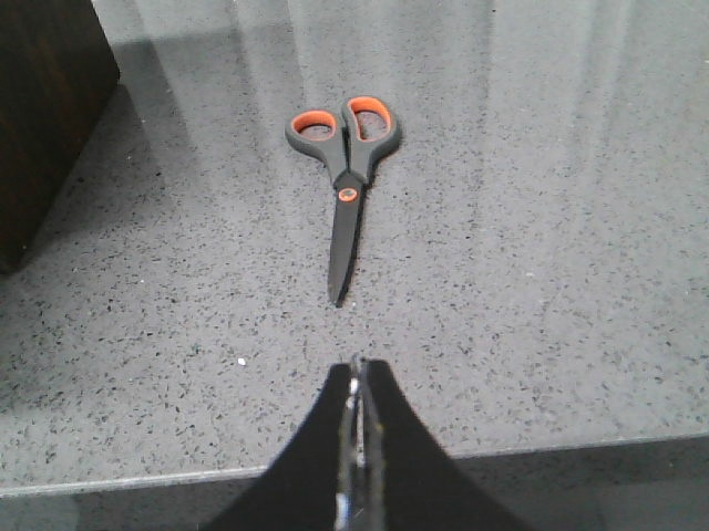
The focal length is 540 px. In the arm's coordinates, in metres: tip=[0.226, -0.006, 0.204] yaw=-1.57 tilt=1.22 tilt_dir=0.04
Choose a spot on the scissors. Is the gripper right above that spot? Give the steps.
Scissors: at (350, 155)
Where the gripper would land: below the picture
Gap right in the picture: about -0.012 m
Gap up in the picture: about 0.238 m
Picture right, in the arm's axes = (cos(yaw), sin(yaw)) = (cos(-1.57), sin(-1.57)) = (0.001, -1.000)
Picture up, in the arm's axes = (-sin(yaw), cos(yaw)) = (1.000, 0.001)
Move = gap right * picture right + gap up * picture up = -0.012 * (0.001, -1.000) + 0.238 * (1.000, 0.001) = (0.238, 0.012) m
Goal = tip + move = (0.226, -0.006) + (0.238, 0.012) = (0.464, 0.006) m
Distance to move = sqrt(0.238^2 + 0.012^2) = 0.238 m
Lined up (within 0.02 m)? 0.238 >= 0.02, so no
